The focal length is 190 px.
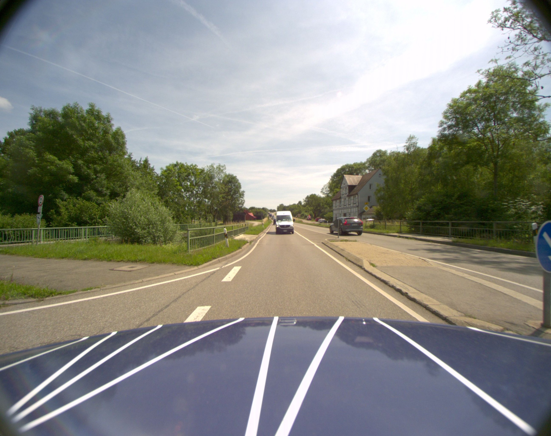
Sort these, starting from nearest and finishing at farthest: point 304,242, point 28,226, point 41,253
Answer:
point 41,253 < point 304,242 < point 28,226

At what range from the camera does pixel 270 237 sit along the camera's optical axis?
59.1 ft

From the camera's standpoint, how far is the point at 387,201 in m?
29.4

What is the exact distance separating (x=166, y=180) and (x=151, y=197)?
323 inches

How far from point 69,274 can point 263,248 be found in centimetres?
759

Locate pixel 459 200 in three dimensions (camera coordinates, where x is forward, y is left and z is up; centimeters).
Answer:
(1569, -1485, 161)

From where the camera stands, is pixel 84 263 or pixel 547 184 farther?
pixel 547 184

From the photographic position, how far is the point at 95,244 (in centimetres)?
1009

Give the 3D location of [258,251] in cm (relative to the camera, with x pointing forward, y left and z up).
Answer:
(1017, 96, -165)

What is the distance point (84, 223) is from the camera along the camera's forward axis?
17.7m

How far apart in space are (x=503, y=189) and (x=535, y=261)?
2799cm

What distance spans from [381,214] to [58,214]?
150 feet

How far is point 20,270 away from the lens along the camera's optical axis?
642 cm

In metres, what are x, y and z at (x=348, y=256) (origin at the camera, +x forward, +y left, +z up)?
(7.48, -2.79, -1.42)

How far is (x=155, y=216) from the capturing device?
1250 centimetres

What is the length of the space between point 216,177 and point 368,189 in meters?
35.8

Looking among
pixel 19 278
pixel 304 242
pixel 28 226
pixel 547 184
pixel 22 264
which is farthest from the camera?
pixel 547 184

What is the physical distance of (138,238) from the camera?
11281 millimetres

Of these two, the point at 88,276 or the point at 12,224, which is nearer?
the point at 88,276

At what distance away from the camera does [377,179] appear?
1881 inches

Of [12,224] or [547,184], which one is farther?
[547,184]

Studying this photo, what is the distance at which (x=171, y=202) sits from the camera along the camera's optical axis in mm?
28007

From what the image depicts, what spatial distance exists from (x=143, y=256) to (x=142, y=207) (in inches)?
237
